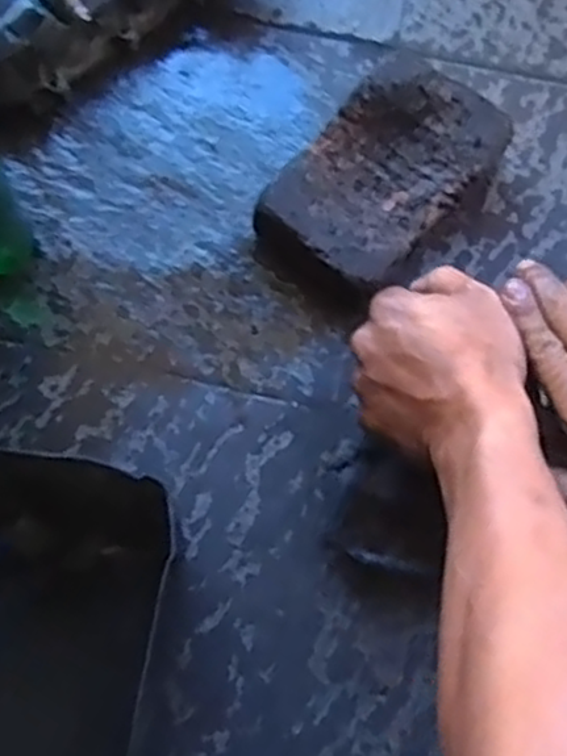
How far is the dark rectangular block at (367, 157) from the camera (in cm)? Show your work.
Opposite edges: (470, 88), (314, 259)
Physical size ≈ 16.9 cm
Size in pixels = √((470 − 314)² + (259 − 88)²) = 231 px
Focal length ≈ 890 px
Depth = focal length × physical size / size in pixels = 890 × 16.9 / 231 = 65.1 cm
